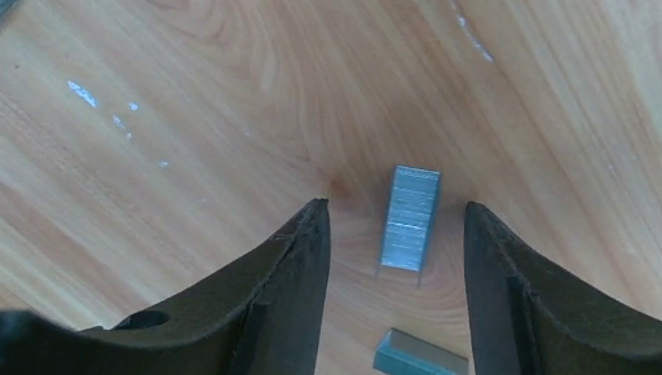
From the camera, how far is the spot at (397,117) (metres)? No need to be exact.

0.14

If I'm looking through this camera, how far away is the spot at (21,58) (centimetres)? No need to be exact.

15

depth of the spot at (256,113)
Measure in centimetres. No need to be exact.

15

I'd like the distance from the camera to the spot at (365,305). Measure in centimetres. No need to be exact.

18

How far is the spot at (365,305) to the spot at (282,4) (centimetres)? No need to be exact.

10

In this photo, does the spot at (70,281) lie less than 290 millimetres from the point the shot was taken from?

yep

